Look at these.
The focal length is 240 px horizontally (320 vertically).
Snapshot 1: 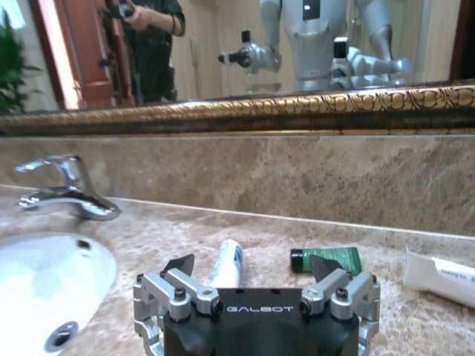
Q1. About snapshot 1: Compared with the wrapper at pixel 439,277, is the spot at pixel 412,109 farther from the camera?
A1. yes

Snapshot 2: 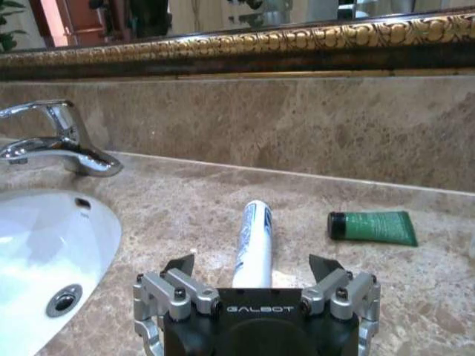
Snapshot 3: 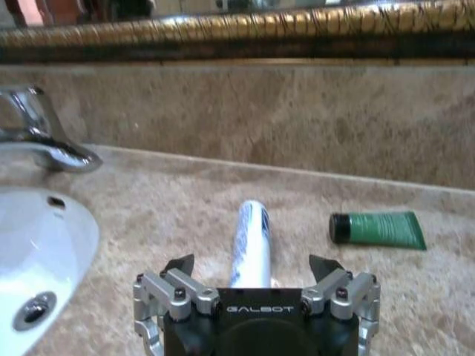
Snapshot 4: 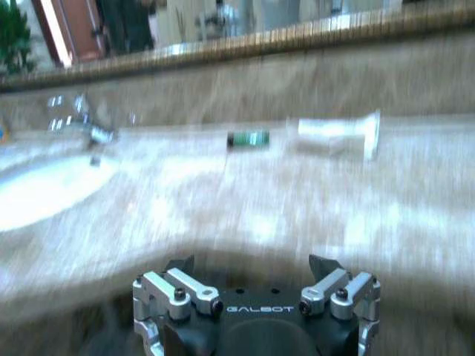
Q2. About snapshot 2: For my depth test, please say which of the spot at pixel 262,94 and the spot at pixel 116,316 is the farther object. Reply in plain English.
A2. My answer is the spot at pixel 262,94.

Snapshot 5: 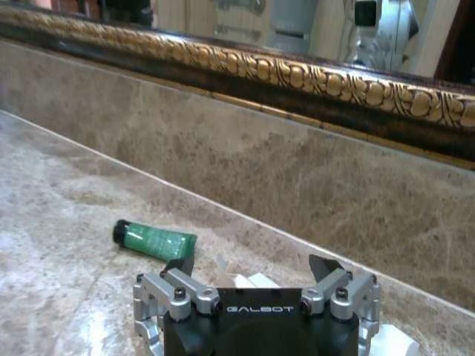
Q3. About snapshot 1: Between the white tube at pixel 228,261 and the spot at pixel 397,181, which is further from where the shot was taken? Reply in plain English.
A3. The spot at pixel 397,181 is the farther one.

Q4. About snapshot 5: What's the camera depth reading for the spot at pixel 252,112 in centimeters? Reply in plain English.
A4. About 31.0 cm from the camera.

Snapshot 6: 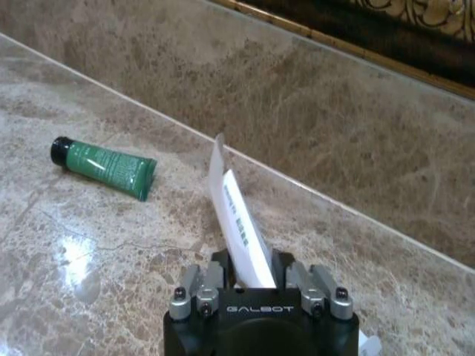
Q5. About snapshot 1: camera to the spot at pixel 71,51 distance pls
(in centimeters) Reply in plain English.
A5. Roughly 224.4 cm from the viewpoint.

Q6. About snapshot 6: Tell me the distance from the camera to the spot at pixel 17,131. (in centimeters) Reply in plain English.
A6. I'd say 28.1 cm.

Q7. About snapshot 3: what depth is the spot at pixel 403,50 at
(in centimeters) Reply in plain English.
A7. Estimated at 29.6 cm.

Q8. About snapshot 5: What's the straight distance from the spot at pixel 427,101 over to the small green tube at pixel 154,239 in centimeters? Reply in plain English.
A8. My estimate is 30.5 cm.

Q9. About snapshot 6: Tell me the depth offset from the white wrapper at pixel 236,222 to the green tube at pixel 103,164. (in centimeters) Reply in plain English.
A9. I'd say 5.6 cm.

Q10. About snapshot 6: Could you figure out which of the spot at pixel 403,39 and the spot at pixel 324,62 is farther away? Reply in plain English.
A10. It would be the spot at pixel 324,62.

